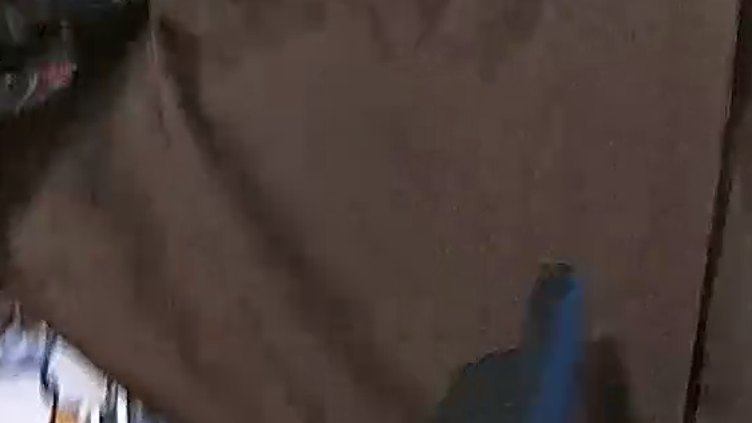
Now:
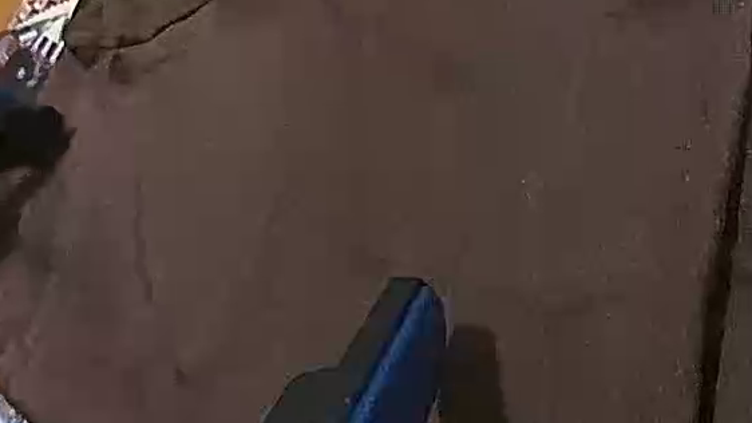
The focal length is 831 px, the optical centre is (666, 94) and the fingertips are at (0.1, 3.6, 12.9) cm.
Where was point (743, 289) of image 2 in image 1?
[722, 302]
